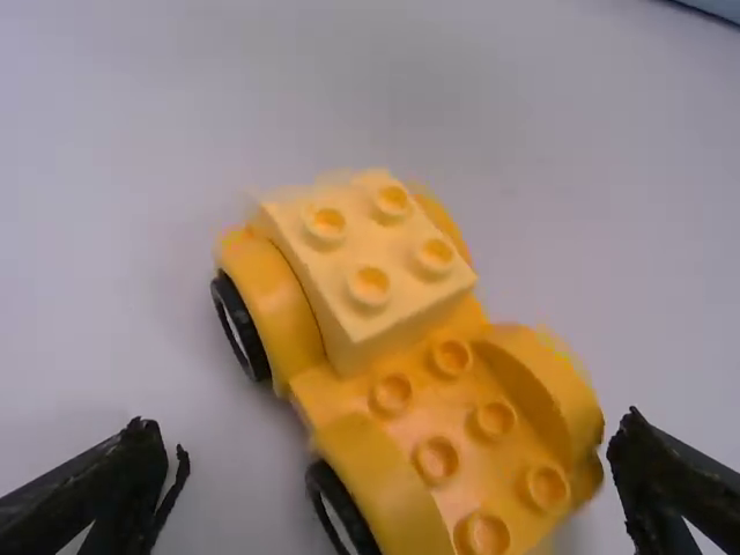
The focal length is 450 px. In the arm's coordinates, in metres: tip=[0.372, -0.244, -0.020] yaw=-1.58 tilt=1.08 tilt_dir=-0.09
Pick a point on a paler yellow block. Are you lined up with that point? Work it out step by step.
Paler yellow block: at (364, 272)
Where the gripper would land if lowered straight down: (382, 445)
Offset right in the image ≈ -0.007 m
Offset up in the image ≈ 0.028 m
Image right, in the arm's axes = (cos(yaw), sin(yaw)) = (cos(-1.58), sin(-1.58)) = (-0.009, -1.000)
Image up, in the arm's axes = (-sin(yaw), cos(yaw)) = (1.000, -0.009)
Move = offset right · image right + offset up · image up = -0.007 · (-0.009, -1.000) + 0.028 · (1.000, -0.009) = (0.028, 0.007) m
New position = tip + move = (0.372, -0.244) + (0.028, 0.007) = (0.400, -0.237) m
Distance to move = √(0.028² + 0.007²) = 0.029 m
Lined up (within 0.02 m)? 0.029 ≥ 0.02, so no
